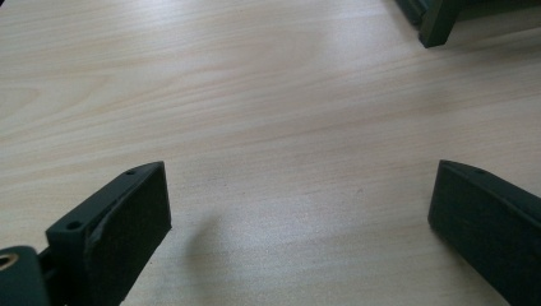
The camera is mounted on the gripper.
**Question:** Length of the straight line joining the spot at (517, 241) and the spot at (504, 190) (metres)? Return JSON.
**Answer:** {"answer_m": 0.012}

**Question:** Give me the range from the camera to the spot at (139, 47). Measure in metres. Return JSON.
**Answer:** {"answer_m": 0.171}

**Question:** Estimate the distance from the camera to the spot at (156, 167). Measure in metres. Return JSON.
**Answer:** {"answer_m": 0.082}

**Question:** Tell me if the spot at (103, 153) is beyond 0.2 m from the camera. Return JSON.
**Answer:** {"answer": false}

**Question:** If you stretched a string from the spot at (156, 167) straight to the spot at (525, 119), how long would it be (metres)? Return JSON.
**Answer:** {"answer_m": 0.143}

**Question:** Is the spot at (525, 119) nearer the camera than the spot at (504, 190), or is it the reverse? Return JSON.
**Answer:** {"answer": "spot at (504, 190)"}

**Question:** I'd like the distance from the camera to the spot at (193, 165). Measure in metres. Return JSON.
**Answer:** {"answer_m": 0.124}

